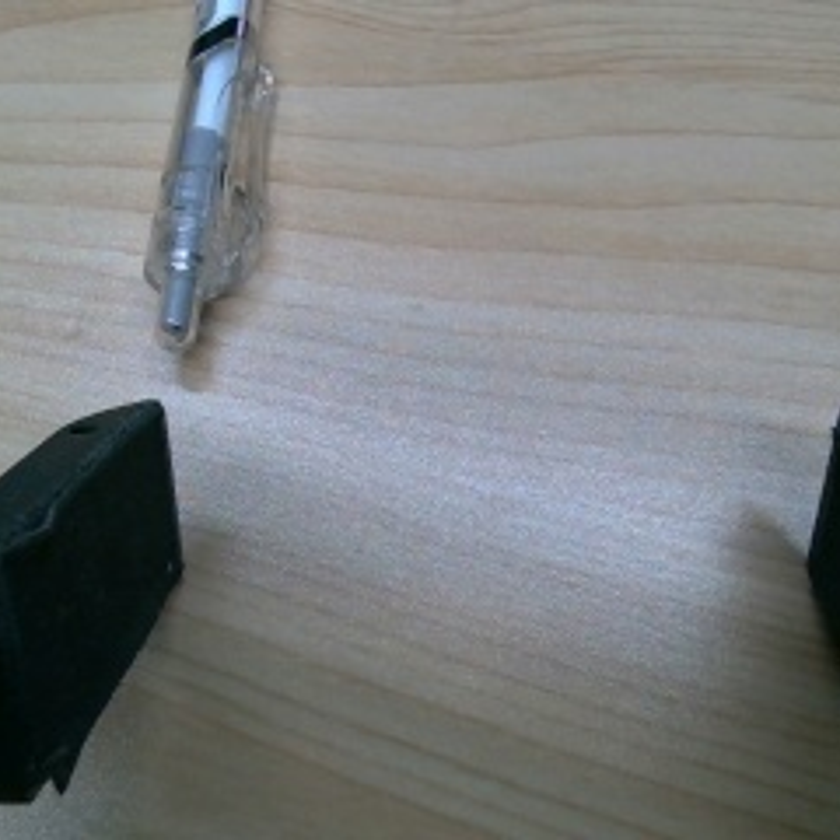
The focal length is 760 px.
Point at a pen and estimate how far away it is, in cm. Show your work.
Position in the image: (211, 197)
Edge pixels: (165, 164), (264, 184)
Apparent span = sqrt((264 - 165)^2 + (184 - 164)^2) = 101 px
True span ≈ 1.6 cm
Depth = focal length * true span / apparent span = 760 * 1.6 / 101 = 12.0 cm
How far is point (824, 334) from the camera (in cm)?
11.6
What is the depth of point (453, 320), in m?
0.117
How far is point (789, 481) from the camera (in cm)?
10.5
